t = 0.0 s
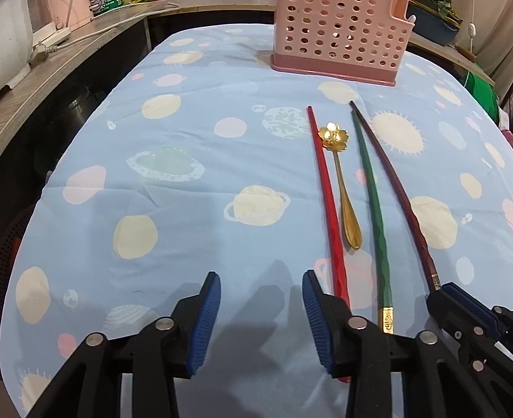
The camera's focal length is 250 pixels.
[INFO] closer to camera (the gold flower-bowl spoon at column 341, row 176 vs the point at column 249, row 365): The point at column 249, row 365.
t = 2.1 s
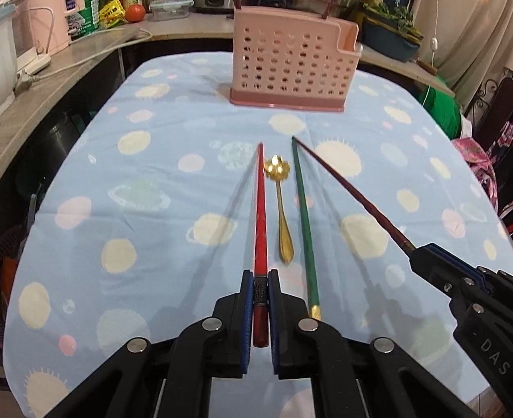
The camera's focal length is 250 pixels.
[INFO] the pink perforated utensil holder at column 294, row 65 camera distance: 0.293 meters.
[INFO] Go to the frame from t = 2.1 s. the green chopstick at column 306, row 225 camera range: 0.225 meters.
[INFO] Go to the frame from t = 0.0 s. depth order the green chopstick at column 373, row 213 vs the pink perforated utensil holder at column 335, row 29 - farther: The pink perforated utensil holder.
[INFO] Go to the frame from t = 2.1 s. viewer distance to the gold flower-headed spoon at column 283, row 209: 0.236 meters.
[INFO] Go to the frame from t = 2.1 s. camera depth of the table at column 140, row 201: 0.225 meters.
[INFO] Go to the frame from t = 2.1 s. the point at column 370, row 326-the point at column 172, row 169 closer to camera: The point at column 370, row 326.
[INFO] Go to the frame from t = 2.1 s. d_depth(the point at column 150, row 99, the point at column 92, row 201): 0.124 meters.
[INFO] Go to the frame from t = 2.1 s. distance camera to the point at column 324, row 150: 0.294 meters.
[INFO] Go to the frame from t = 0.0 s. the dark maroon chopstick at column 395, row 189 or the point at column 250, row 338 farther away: The dark maroon chopstick at column 395, row 189.
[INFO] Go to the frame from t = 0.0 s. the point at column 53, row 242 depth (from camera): 0.147 meters.
